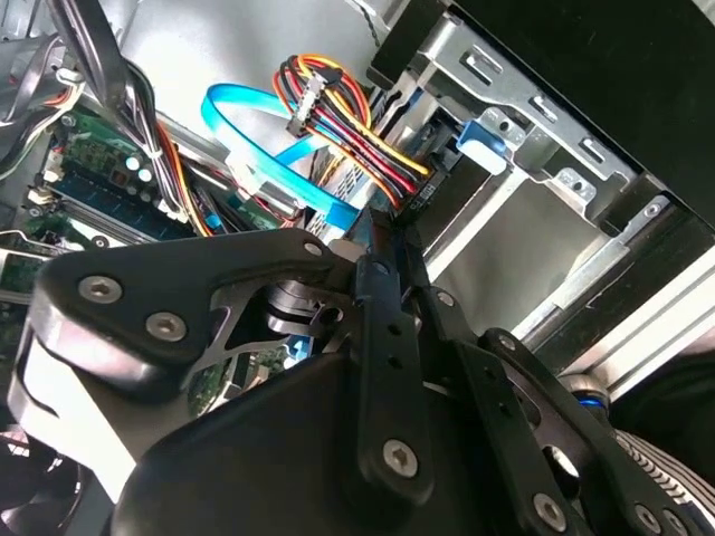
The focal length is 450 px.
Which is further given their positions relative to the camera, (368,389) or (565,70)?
(565,70)

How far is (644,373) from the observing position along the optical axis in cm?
43.2

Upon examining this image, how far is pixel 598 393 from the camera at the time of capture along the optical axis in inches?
16.43

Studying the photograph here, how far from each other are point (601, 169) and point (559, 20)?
4.9 cm

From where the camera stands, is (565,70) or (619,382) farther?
(619,382)

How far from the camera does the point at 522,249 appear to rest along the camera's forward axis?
22.8 cm

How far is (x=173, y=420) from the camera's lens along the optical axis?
6.9 cm

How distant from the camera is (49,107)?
253mm

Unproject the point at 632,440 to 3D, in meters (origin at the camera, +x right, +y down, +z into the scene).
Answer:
(0.433, 0.273, 0.683)

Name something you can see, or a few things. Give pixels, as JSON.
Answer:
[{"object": "flat blue data cable", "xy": [289, 179]}]

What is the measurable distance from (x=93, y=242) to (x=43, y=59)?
0.15 meters

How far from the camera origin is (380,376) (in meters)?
0.08

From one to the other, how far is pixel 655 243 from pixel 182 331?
0.500ft

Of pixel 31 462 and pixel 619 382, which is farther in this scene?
pixel 619 382

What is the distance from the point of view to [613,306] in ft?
0.52

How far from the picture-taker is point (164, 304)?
74 mm

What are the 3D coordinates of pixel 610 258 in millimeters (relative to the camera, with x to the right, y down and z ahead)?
(90, -3, 156)
